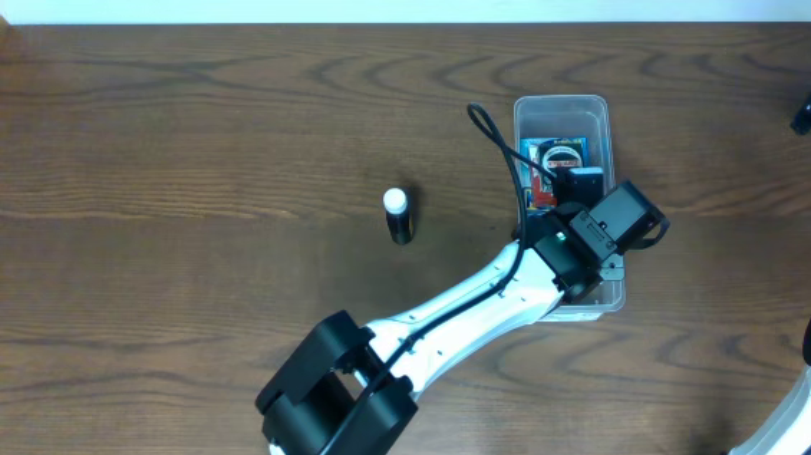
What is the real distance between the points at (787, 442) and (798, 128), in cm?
35.4
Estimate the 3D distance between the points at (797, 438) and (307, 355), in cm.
44.3
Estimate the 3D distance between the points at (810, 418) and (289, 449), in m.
0.442
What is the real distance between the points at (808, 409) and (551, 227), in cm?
27.3
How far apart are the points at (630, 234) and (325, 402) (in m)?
0.326
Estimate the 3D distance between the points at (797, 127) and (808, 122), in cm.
1.3
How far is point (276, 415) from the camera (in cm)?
48.5
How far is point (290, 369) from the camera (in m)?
0.472
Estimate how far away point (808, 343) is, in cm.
56.1
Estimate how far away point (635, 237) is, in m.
0.632
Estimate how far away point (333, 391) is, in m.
0.499
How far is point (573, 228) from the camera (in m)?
0.625
